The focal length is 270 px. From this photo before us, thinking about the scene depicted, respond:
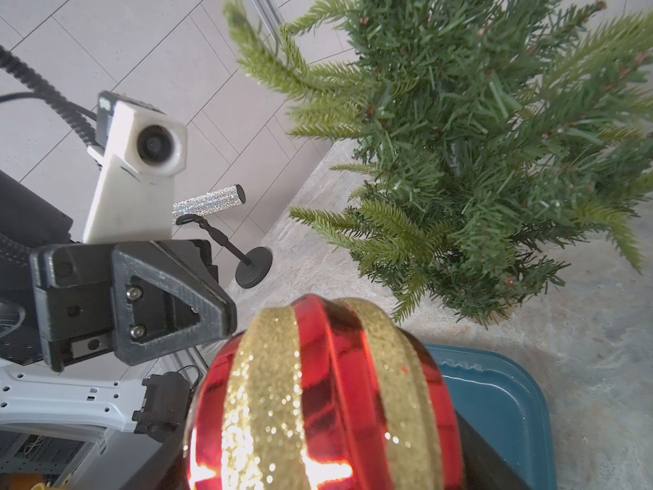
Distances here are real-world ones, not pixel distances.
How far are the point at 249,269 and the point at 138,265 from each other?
23.04 inches

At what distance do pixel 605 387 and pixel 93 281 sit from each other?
1.537ft

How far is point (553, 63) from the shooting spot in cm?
18.3

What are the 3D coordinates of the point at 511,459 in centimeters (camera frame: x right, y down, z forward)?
(20.2, 21.9, 29.3)

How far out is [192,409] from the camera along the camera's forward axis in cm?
7.8

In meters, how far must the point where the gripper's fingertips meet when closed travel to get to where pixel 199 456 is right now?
0.04

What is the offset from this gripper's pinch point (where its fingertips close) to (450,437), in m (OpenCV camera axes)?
(0.035, -0.008, -0.021)

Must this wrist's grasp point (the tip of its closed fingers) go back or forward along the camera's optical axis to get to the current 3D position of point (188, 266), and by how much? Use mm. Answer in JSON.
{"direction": "forward", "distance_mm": 57}

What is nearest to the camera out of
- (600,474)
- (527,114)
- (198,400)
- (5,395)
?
(198,400)

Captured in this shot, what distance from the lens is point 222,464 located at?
0.07 metres

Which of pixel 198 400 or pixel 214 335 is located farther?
pixel 214 335

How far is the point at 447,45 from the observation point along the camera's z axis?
0.16m

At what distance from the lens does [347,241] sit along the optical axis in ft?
0.74

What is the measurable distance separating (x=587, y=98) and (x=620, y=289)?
11.99 inches

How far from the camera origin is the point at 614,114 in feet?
0.49

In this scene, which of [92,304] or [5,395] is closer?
[92,304]

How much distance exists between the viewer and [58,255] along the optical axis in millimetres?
144

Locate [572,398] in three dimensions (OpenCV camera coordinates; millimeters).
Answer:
(269, 157, 298)

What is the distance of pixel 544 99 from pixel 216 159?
0.71m

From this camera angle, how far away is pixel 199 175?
71.5cm

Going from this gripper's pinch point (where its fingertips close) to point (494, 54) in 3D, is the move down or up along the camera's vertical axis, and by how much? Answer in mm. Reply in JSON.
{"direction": "up", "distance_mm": 136}

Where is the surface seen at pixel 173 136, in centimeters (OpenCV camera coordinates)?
(-9.8, -6.3, 17.5)

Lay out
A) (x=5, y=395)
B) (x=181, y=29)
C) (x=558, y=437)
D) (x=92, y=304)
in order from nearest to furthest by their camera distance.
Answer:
(x=92, y=304)
(x=558, y=437)
(x=5, y=395)
(x=181, y=29)

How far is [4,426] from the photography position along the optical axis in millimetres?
326

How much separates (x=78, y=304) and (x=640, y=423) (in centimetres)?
48.2

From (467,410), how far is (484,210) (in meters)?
0.28

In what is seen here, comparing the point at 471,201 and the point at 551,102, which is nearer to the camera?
the point at 551,102
